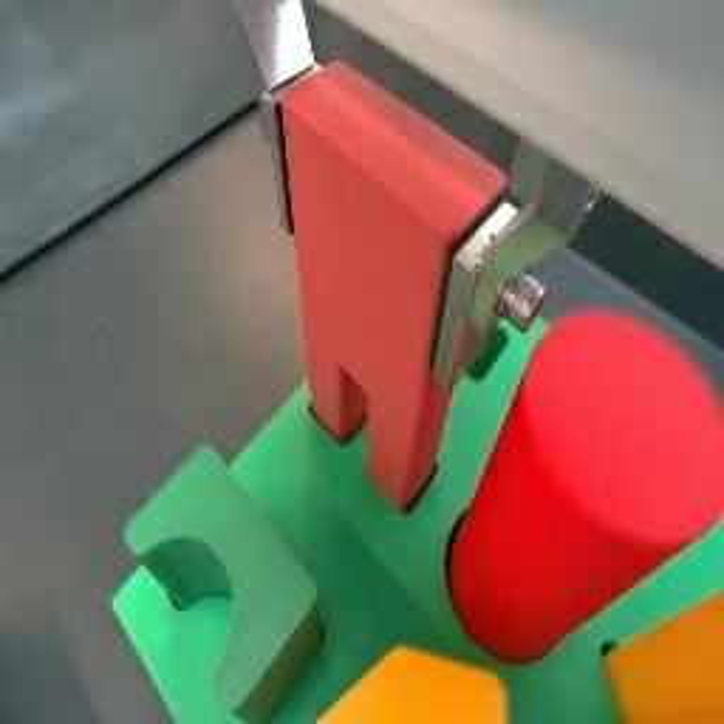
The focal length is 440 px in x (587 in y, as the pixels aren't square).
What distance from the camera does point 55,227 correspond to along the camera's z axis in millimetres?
346

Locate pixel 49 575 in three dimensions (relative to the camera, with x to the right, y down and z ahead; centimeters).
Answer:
(-16.4, 8.7, 23.6)

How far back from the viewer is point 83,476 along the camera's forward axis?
26.1 cm

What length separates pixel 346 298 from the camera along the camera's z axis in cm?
15.0

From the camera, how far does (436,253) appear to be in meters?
0.108

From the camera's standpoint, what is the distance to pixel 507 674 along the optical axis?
17.1 cm

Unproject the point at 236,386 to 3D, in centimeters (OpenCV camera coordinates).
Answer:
(-7.8, 1.2, 29.1)

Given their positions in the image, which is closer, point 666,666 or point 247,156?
point 666,666

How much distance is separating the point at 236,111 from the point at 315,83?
33.8cm

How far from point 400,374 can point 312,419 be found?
8.7 cm

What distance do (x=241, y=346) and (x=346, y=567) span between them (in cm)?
15.7

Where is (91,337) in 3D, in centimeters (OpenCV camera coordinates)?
(-18.5, -1.3, 30.9)

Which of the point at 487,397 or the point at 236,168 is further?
the point at 236,168

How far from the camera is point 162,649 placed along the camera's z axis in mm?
174

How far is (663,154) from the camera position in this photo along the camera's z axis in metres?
0.061

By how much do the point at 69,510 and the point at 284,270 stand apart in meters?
0.183

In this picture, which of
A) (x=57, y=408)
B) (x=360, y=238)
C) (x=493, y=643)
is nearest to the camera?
(x=360, y=238)

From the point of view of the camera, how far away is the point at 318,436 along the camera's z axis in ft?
0.717

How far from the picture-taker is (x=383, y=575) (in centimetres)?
18.8

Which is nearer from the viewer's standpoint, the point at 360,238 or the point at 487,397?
the point at 360,238

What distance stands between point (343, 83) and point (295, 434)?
12.9 cm

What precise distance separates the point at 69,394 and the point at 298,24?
9.74 inches

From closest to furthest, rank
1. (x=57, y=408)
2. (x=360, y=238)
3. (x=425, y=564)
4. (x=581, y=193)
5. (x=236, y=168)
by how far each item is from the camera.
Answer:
(x=581, y=193) < (x=360, y=238) < (x=425, y=564) < (x=57, y=408) < (x=236, y=168)
